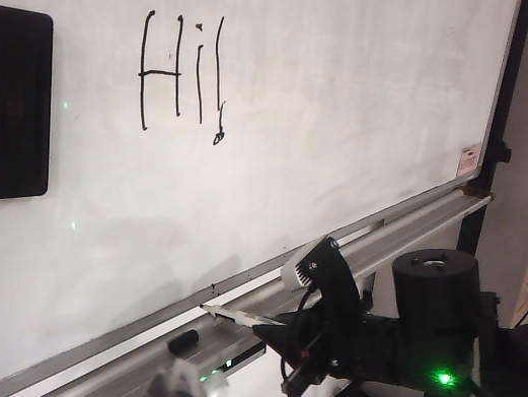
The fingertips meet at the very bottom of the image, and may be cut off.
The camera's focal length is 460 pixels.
### Robot, is the black rectangular eraser @ [6, 41] under 0.14 m from your finger tips? Yes or no?
no

